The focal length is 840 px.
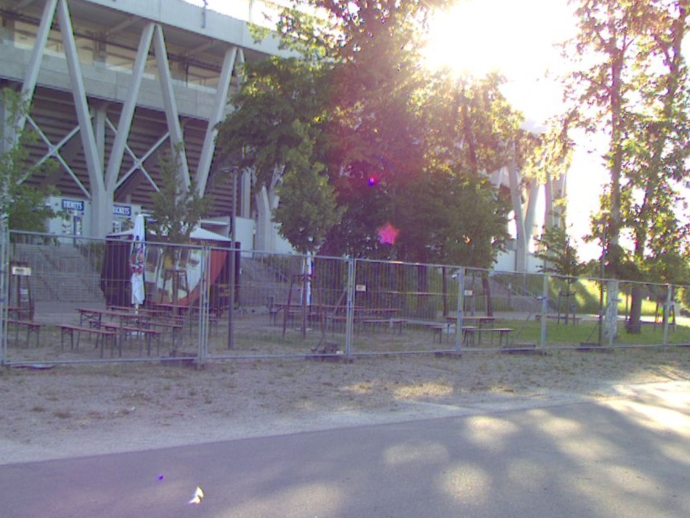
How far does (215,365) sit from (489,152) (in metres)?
30.8

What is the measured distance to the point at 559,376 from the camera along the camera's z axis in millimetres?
15003

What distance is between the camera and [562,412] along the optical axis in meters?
10.7

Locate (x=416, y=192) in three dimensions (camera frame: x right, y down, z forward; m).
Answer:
(3.12, -2.82, 38.46)

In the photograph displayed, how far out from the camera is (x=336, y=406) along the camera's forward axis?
1002 centimetres

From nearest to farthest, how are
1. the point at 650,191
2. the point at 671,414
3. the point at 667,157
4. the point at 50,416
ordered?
the point at 50,416, the point at 671,414, the point at 667,157, the point at 650,191

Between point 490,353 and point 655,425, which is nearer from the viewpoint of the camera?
point 655,425

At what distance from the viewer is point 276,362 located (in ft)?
48.4

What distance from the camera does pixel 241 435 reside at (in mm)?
7736

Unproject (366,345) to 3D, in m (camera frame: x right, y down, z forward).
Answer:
(0.49, 2.03, 20.32)

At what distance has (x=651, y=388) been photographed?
14.3 metres

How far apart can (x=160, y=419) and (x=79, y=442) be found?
1.34 metres

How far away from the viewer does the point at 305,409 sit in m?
9.55

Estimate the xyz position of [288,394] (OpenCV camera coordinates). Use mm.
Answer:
(-748, 1700, 10744)

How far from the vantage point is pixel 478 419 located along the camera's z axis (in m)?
9.68

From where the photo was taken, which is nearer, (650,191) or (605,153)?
(605,153)

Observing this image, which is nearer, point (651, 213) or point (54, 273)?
point (651, 213)

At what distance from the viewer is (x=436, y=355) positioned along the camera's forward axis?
58.9 ft

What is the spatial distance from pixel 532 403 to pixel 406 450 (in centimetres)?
462

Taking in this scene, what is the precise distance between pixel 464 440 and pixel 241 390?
376cm

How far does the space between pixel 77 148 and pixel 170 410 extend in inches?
2716

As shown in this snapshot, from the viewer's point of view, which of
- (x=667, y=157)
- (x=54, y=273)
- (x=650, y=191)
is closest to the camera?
(x=667, y=157)

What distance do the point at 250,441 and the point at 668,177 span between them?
1262 inches
